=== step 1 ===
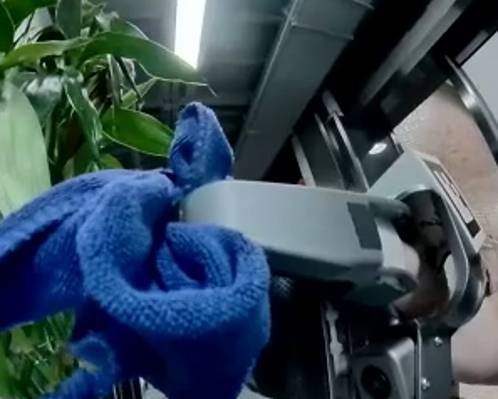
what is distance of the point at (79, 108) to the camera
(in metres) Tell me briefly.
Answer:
0.22 m or so.
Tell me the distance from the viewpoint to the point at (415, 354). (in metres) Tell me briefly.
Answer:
Approximately 0.11 m.
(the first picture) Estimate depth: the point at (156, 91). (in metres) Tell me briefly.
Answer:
2.46 m from the camera.
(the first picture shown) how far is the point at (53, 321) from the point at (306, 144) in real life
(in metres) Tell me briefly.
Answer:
Somewhere around 3.08 m.
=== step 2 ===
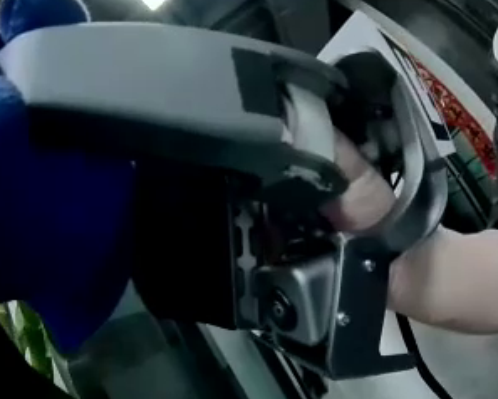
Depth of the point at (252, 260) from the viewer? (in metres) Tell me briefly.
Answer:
Somewhere near 0.13 m.
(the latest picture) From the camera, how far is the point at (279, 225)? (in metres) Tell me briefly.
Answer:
Approximately 0.13 m.
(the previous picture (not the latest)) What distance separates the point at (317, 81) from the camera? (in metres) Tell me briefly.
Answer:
Maybe 2.50 m.
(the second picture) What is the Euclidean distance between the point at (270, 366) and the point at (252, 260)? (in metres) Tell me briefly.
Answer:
Around 1.92 m, point to point.
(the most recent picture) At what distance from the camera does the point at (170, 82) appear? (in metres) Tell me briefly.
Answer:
Depth: 0.07 m.
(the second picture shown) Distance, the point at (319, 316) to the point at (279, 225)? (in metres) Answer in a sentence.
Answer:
They're about 0.05 m apart.
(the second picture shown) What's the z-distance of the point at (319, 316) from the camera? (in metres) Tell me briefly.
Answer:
Looks like 0.10 m.
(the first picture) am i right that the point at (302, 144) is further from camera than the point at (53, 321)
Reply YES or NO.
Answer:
YES
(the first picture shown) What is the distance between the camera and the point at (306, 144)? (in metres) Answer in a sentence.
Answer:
The point at (306, 144) sits about 3.07 m away.
